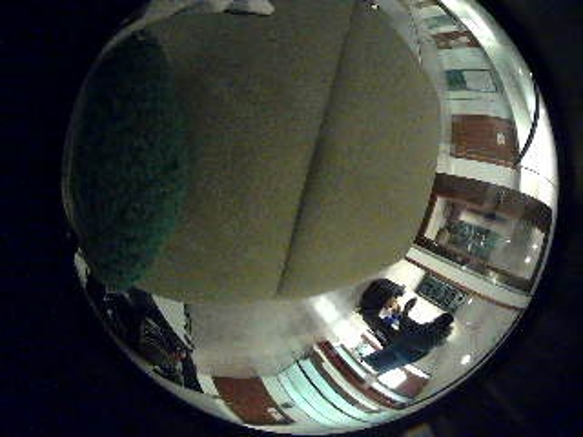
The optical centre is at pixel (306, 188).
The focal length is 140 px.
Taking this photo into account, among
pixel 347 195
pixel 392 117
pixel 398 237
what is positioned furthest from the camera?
pixel 398 237

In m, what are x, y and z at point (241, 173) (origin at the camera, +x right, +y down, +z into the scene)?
(-0.062, -0.011, 0.118)

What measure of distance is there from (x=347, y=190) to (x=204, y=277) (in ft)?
0.707

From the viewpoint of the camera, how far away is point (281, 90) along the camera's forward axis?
11.7 cm

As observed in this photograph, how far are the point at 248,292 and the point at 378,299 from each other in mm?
1693

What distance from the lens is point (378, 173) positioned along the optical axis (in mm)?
212

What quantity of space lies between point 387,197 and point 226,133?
0.275 metres

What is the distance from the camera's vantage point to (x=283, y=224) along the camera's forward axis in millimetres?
151

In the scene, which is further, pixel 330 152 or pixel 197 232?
pixel 330 152

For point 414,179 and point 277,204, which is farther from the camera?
point 414,179

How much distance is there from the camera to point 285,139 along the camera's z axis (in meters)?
0.132

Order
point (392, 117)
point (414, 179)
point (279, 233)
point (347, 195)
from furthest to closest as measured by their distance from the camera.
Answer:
point (414, 179), point (392, 117), point (347, 195), point (279, 233)

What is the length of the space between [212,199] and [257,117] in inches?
3.42

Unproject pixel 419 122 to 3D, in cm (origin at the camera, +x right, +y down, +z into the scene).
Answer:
(29.7, -16.7, 27.6)

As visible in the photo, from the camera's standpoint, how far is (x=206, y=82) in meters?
0.082

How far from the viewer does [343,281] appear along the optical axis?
0.247 meters

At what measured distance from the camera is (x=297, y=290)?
0.189 m

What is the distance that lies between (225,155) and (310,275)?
0.675ft

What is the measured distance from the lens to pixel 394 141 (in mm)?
222

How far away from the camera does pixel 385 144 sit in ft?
0.683

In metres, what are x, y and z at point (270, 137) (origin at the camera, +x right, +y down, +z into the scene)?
(-0.037, -0.046, 0.124)

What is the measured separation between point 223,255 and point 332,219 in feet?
0.471
